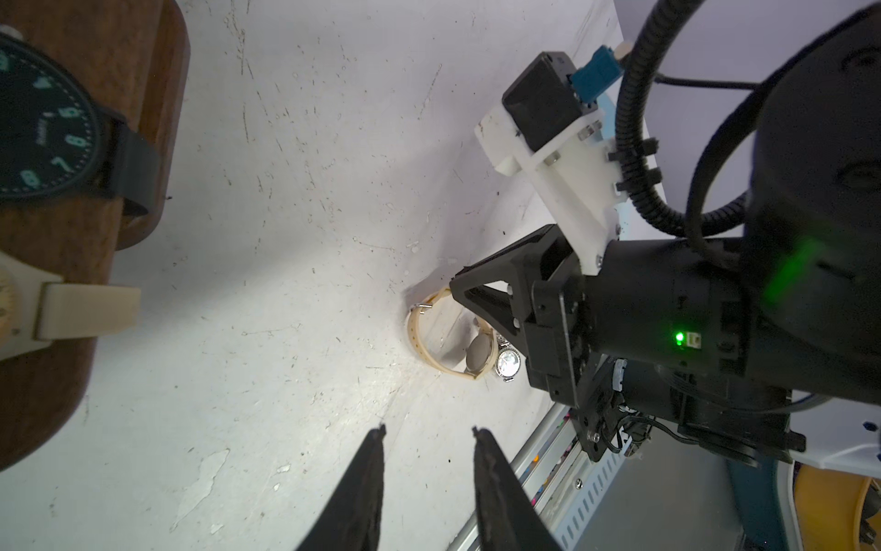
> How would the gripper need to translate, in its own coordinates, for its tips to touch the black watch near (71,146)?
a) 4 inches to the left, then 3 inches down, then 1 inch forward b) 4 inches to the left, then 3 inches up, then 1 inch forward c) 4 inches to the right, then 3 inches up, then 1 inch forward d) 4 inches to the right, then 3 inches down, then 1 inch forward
b)
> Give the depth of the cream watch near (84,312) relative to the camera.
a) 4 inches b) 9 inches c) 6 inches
a)
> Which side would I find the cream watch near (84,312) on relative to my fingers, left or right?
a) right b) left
b)
